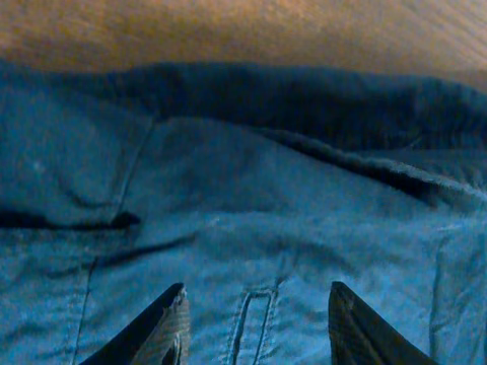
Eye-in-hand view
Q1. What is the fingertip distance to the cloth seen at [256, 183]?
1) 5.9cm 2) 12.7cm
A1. 1)

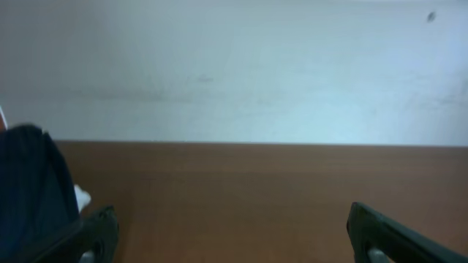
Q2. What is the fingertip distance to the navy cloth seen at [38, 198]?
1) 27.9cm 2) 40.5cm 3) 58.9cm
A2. 1)

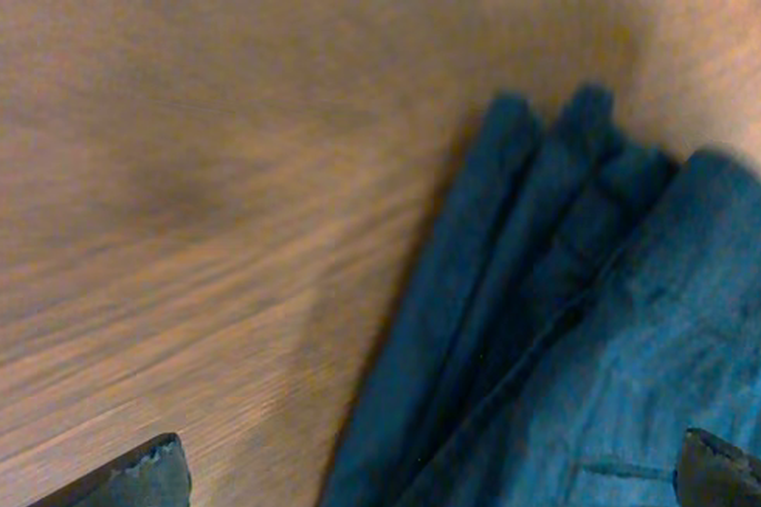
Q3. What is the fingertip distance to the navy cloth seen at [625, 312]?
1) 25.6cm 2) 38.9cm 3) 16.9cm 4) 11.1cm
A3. 4)

